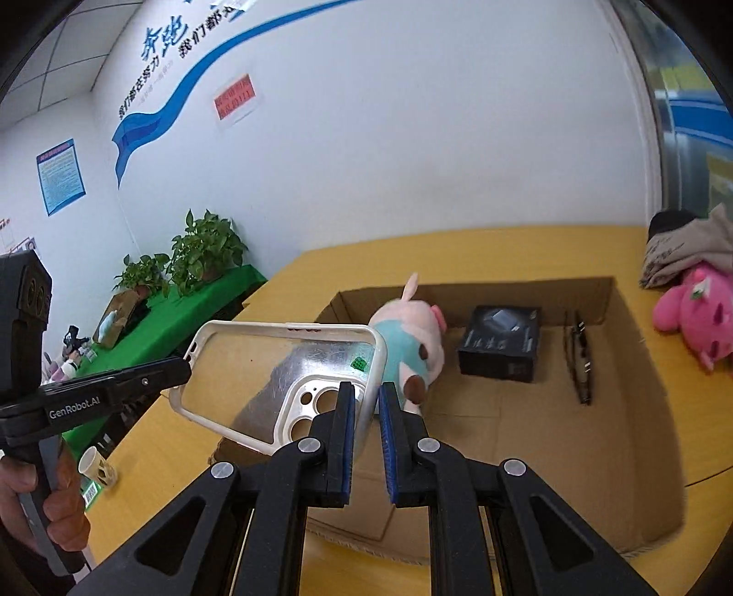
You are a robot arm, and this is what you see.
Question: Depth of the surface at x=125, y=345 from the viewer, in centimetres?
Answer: 95.2cm

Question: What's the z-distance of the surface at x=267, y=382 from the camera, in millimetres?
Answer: 151mm

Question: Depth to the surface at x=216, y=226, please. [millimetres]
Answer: 1147mm

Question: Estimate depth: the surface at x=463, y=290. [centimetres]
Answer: 39.5cm

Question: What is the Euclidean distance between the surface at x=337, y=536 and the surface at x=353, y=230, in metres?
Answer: 0.952m

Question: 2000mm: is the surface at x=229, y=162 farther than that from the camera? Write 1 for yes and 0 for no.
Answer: 0

